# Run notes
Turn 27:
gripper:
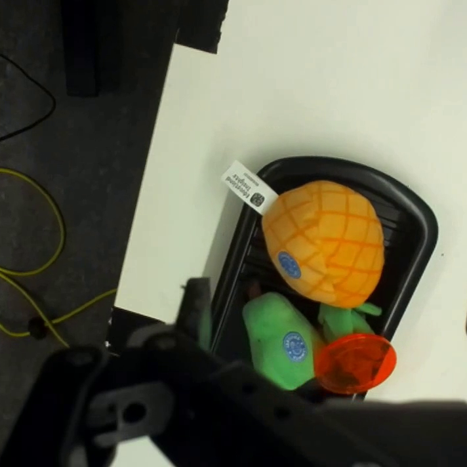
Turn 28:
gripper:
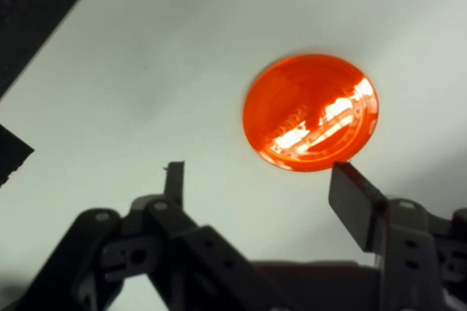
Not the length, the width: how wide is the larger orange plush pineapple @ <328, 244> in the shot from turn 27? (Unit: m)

roughly 0.081 meters

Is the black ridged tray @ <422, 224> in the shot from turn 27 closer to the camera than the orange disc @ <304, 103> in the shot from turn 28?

no

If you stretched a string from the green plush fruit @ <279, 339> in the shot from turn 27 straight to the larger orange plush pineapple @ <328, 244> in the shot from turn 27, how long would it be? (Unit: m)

roughly 0.104 meters

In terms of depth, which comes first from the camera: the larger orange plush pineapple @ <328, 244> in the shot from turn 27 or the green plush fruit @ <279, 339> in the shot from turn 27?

the larger orange plush pineapple

